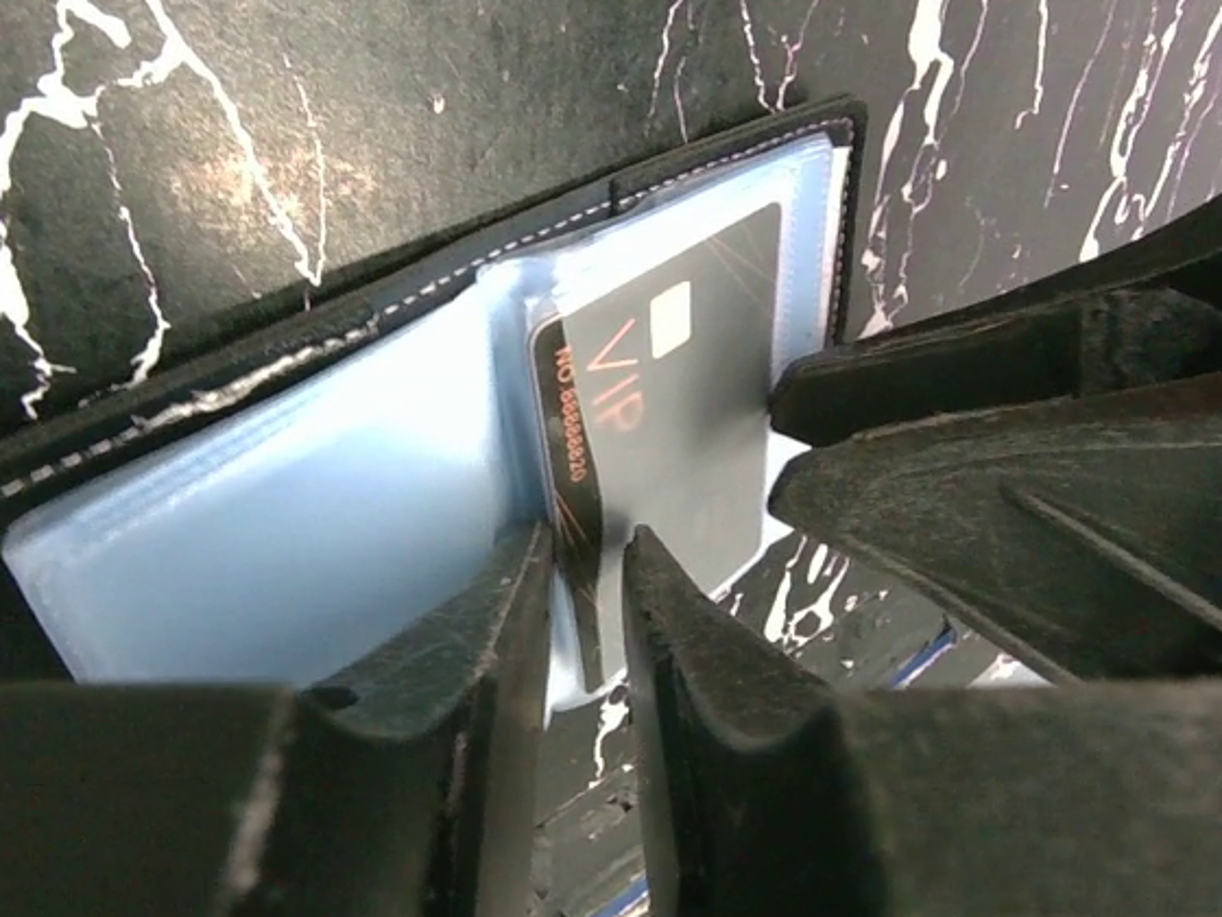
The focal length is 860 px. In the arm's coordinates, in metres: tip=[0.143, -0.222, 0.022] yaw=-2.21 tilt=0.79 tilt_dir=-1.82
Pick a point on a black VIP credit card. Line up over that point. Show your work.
Black VIP credit card: pixel (651, 372)
Where the gripper would land: (585, 540)
Offset right in the picture ≈ 0.013 m
Offset up in the picture ≈ 0.030 m
Picture right, in the arm's axes = (cos(yaw), sin(yaw)) = (cos(-2.21), sin(-2.21)) = (-0.597, -0.803)
Picture up, in the arm's axes = (-sin(yaw), cos(yaw)) = (0.803, -0.597)
Move = offset right × picture right + offset up × picture up = 0.013 × (-0.597, -0.803) + 0.030 × (0.803, -0.597) = (0.016, -0.028) m
Goal = tip + move = (0.143, -0.222) + (0.016, -0.028) = (0.159, -0.250) m
Distance to move = √(0.016² + (-0.028)²) = 0.032 m
Already lined up (within 0.02 m)? 0.032 ≥ 0.02, so no
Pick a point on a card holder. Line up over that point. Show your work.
Card holder: pixel (289, 485)
Where the gripper would land: (585, 540)
Offset right in the picture ≈ -0.046 m
Offset up in the picture ≈ 0.033 m
Picture right, in the arm's axes = (cos(yaw), sin(yaw)) = (cos(-2.21), sin(-2.21)) = (-0.597, -0.803)
Picture up, in the arm's axes = (-sin(yaw), cos(yaw)) = (0.803, -0.597)
Move = offset right × picture right + offset up × picture up = -0.046 × (-0.597, -0.803) + 0.033 × (0.803, -0.597) = (0.054, 0.017) m
Goal = tip + move = (0.143, -0.222) + (0.054, 0.017) = (0.197, -0.205) m
Distance to move = √(0.054² + 0.017²) = 0.057 m
Already lined up (within 0.02 m)? 0.057 ≥ 0.02, so no
